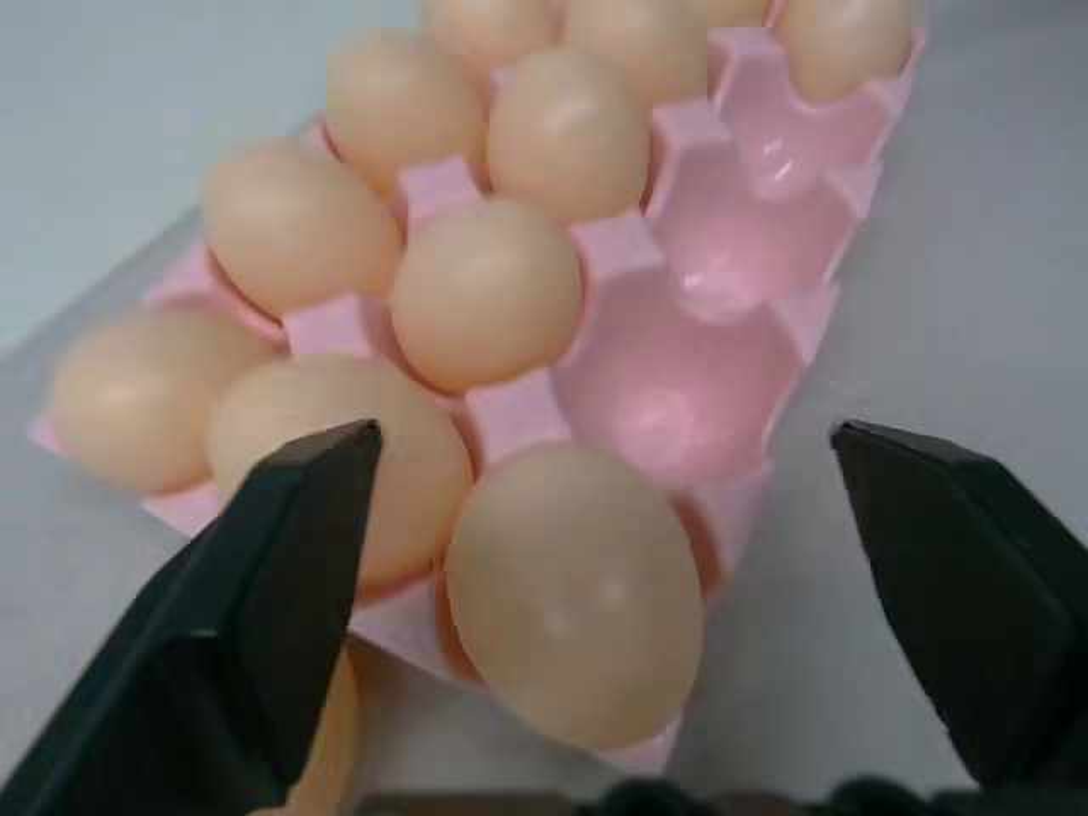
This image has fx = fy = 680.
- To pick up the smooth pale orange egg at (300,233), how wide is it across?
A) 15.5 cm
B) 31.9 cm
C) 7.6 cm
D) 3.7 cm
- D
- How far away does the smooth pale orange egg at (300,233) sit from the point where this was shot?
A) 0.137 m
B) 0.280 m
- A
